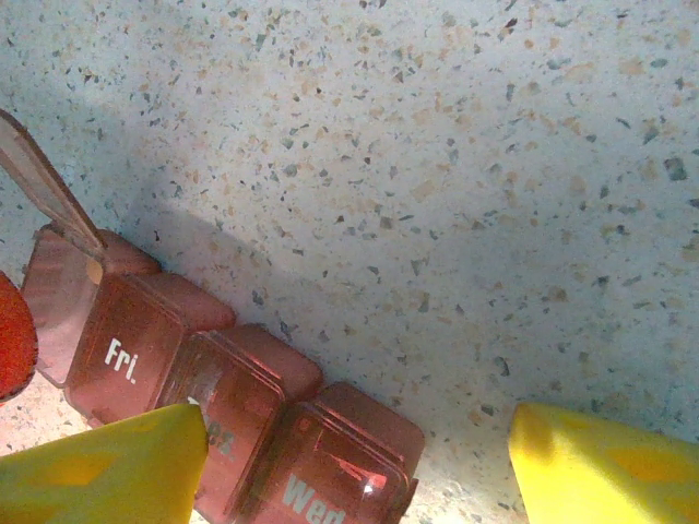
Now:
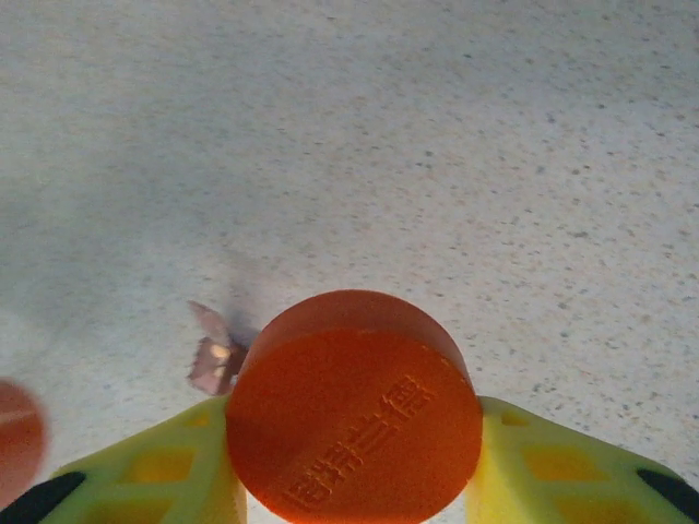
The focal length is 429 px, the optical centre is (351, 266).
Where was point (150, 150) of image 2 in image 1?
out of view
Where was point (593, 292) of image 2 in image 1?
out of view
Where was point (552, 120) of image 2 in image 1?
out of view
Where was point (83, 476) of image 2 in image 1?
on the gripper
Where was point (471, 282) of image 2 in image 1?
out of view
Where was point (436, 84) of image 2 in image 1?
out of view
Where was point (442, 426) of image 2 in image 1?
moved
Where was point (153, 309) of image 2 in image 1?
out of view
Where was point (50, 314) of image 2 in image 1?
out of view
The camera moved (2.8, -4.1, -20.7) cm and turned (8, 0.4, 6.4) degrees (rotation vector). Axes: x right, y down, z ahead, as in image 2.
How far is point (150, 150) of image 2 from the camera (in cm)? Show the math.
In image 1: out of view, so can't triangulate
Depth by eye ≈ 37.6 cm
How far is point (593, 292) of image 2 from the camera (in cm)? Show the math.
In image 1: out of view, so can't triangulate
Depth by eye ≈ 25.2 cm
